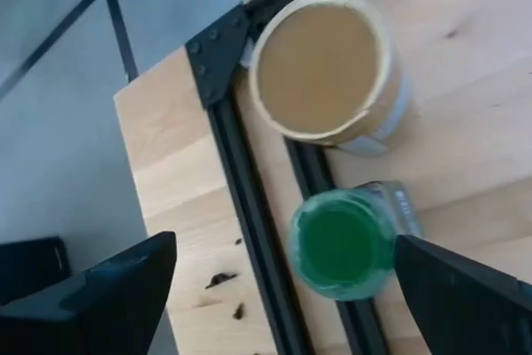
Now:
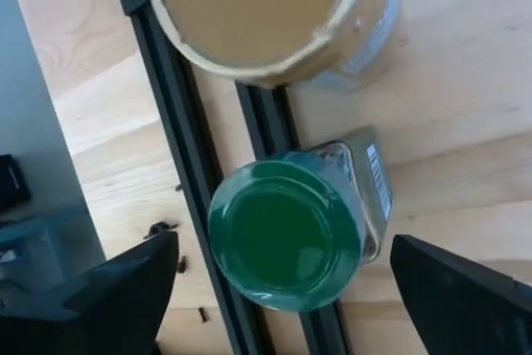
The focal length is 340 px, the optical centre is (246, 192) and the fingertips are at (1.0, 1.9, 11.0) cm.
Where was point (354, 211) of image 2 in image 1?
[391, 221]
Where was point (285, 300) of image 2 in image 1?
[347, 291]
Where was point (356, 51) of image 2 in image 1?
[383, 123]
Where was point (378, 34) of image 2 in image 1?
[396, 112]
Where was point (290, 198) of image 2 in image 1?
[345, 213]
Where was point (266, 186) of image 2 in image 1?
[326, 208]
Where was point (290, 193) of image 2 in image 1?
[344, 210]
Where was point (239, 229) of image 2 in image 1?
[310, 240]
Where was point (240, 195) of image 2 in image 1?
[307, 216]
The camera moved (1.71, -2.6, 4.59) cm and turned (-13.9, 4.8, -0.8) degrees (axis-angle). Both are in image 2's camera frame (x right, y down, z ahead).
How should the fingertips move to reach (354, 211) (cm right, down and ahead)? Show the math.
Match in image 1: (391, 221)
Lens distortion: small
With the camera's turn undone = (391, 221) rotated by (13.9, -4.8, 0.8) degrees = (359, 140)
Shift in y = 140 - 211 = -71 px
Pixels from centre = 140 - 192 = -52 px
Depth = (focal length * move down - pixels from centre * move ahead) / shift = (340 * (-2.6) - (-52) * 4.59) / (-71) = (-884 - (-238.68)) / (-71) = -645.32 / (-71) = 9.1 cm
Right of the camera = (x - centre x) * depth / focal length = (354 - 246) * 9.1 / 340 = 2.9 cm
Down from the camera = (y - centre y) * depth / focal length = (211 - 192) * 9.1 / 340 = 0.5 cm
Offset = (right, down, depth) - fingertips = (2.9, 0.5, 9.1) - (1.0, 1.9, 11.0) = (1.9, -1.4, -1.9) cm
Between the fingers? no
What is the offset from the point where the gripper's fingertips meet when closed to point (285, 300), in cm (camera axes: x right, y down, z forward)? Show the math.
Match in image 1: (347, 291)
Lens distortion: small
With the camera's turn undone = (347, 291) rotated by (13.9, -4.8, 0.8) degrees = (313, 206)
Shift in y = 206 - 300 = -94 px
Pixels from centre = 206 - 192 = 14 px
Depth = (focal length * move down - pixels from centre * move ahead) / shift = (340 * (-2.6) - 14 * 4.59) / (-94) = (-884 - 64.26) / (-94) = -948.26 / (-94) = 10.1 cm
Right of the camera = (x - centre x) * depth / focal length = (285 - 246) * 10.1 / 340 = 1.2 cm
Down from the camera = (y - centre y) * depth / focal length = (300 - 192) * 10.1 / 340 = 3.2 cm
Offset = (right, down, depth) - fingertips = (1.2, 3.2, 10.1) - (1.0, 1.9, 11.0) = (0.2, 1.3, -0.9) cm
Between the fingers? yes
